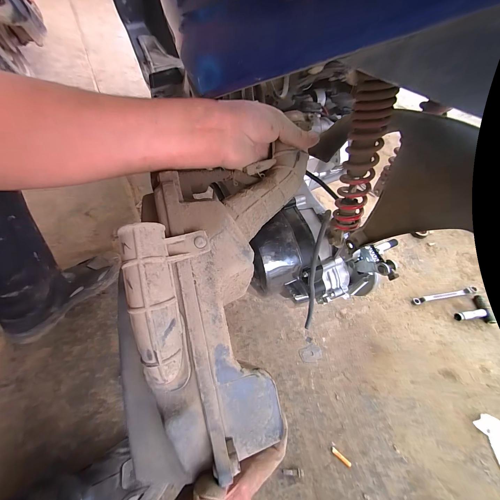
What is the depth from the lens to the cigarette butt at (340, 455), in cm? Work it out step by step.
Edges: (330, 447), (351, 467)
Physical size across the view: about 5.5 cm
Size in pixels = sqrt((351 - 330)^2 + (467 - 447)^2) = 29 px
Focal length: about 240 px
Depth = focal length * physical size / size in pixels = 240 * 5.5 / 29 = 45.5 cm
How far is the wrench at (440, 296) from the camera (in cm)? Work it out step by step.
Edges: (410, 302), (477, 289)
Physical size across the view: about 19.2 cm
Size in pixels = sqrt((477 - 410)^2 + (302 - 289)^2) = 68 px
Depth = focal length * physical size / size in pixels = 240 * 19.2 / 68 = 67.8 cm
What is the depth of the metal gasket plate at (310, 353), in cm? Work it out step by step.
Edges: (298, 353), (322, 353)
Physical size across the view: about 5.6 cm
Size in pixels = 322 - 298 = 24 px
Depth = focal length * physical size / size in pixels = 240 * 5.6 / 24 = 56.0 cm
